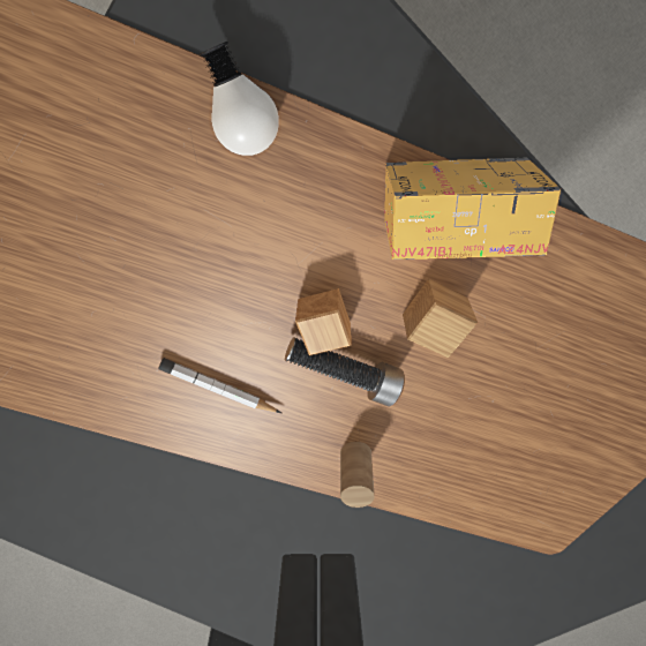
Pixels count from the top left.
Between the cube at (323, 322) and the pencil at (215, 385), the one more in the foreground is the cube.
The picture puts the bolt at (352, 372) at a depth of 37.9 cm.
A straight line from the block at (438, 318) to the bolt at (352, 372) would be 8.0 cm long.
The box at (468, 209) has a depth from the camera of 26.8 cm.
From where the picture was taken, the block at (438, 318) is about 33.6 cm away.
